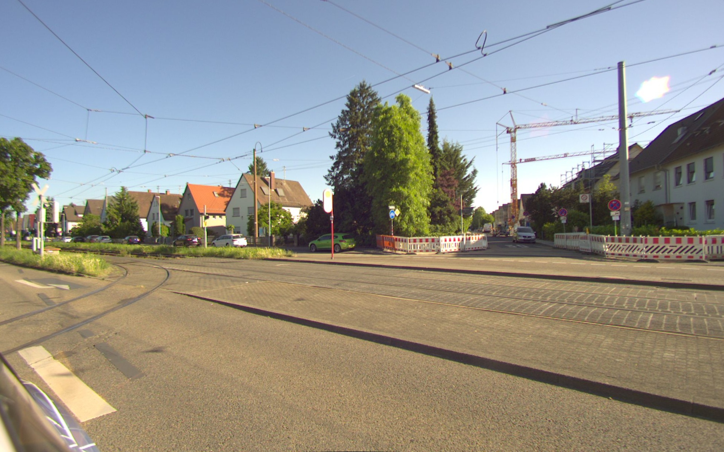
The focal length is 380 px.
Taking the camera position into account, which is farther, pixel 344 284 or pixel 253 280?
pixel 253 280

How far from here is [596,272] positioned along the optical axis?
11253mm

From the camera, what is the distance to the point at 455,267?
43.8ft

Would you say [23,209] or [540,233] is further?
[540,233]

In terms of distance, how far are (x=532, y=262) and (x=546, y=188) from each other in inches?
1294

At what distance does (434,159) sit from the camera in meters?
38.9

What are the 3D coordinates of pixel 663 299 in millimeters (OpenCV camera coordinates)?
(6041, 1422, 7388)

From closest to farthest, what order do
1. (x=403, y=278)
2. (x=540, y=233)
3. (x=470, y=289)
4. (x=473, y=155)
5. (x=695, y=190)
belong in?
(x=470, y=289) < (x=403, y=278) < (x=695, y=190) < (x=540, y=233) < (x=473, y=155)

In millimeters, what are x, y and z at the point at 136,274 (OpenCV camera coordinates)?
(-8469, 1867, 14500)

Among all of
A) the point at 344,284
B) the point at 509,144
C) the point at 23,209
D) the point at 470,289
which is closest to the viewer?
the point at 470,289

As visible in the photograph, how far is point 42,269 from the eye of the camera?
1746 centimetres

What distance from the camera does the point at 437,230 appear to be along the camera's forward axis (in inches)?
1193

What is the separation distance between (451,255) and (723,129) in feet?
63.5

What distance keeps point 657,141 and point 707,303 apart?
37976mm

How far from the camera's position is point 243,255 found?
2175 centimetres

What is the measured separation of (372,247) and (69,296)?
22.8m

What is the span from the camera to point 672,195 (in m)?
29.1

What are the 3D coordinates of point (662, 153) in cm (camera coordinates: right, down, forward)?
(2534, -578, 3117)

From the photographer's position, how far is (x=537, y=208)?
44.3 m

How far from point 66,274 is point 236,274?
24.5 ft

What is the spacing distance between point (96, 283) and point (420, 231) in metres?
22.4

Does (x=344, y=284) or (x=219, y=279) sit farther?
(x=219, y=279)

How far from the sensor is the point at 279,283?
1133 cm
